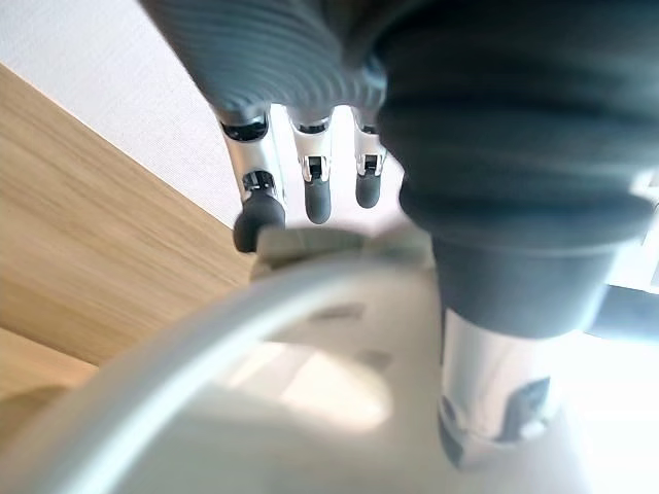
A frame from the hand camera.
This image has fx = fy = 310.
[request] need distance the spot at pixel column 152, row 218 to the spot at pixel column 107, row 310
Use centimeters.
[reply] 3.1 centimeters
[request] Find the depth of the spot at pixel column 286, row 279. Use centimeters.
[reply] 7.4 centimeters
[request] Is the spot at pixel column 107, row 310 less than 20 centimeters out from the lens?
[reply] yes
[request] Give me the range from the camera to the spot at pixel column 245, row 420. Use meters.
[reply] 0.092 meters
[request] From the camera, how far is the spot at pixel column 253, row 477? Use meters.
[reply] 0.085 meters
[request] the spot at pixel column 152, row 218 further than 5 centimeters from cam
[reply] yes
